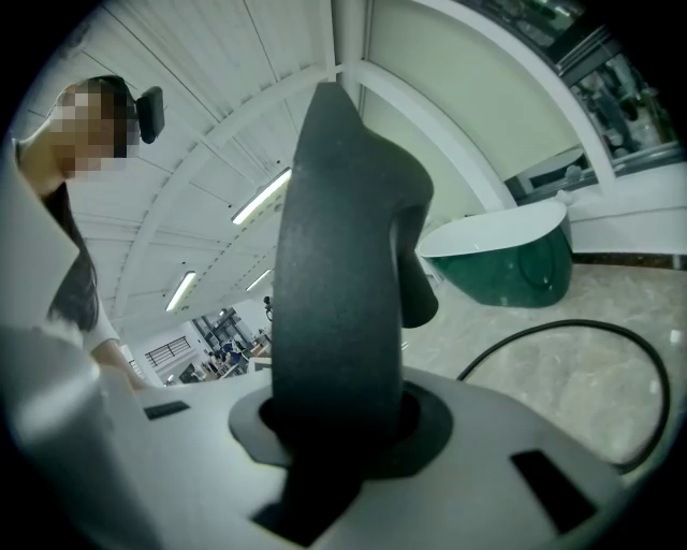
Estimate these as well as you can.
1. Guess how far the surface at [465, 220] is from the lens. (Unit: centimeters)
132.5 cm.
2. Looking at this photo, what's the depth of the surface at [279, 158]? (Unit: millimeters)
2000 mm.
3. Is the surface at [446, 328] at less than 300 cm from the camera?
Yes.
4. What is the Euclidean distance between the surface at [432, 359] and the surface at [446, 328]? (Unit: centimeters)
32.9 cm.
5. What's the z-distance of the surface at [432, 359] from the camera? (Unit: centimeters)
107.3 cm.
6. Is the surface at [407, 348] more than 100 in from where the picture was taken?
No.
